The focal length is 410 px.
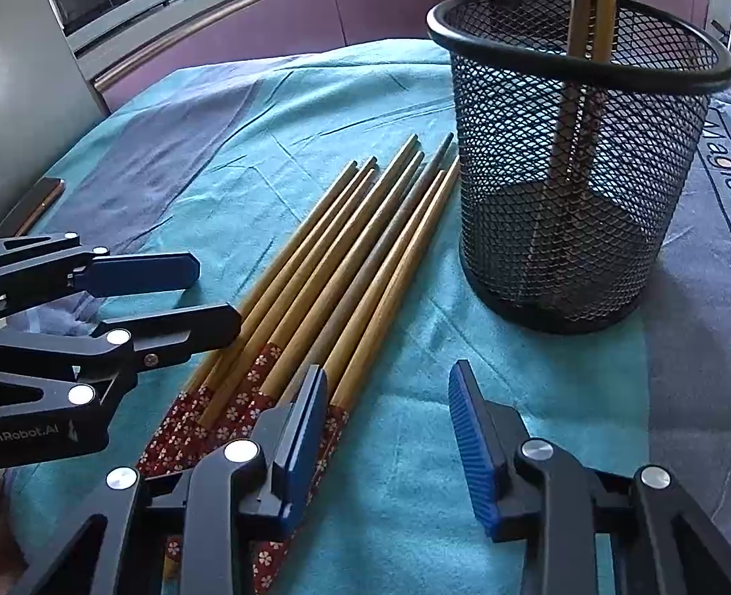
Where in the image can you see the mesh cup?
(572, 188)

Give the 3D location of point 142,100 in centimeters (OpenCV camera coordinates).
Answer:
(-28.2, -24.0, 40.7)

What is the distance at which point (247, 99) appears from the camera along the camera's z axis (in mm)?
291

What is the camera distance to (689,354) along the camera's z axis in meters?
0.11

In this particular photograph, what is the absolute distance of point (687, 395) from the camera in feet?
0.34

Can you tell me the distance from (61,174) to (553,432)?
478 mm

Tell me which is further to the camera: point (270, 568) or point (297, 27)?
point (297, 27)

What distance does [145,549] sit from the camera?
0.06 meters

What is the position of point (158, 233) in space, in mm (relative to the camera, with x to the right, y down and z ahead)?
(-124, -37, 218)

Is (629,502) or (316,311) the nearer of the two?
(629,502)

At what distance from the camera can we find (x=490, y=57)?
0.07 meters

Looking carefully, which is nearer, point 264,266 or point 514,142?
point 514,142

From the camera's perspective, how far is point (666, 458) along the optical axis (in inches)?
3.73

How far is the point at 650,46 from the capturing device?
93 millimetres

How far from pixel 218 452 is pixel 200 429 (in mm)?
61

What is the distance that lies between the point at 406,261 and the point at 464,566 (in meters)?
0.11

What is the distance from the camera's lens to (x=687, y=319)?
119 mm

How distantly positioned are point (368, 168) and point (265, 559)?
0.598ft
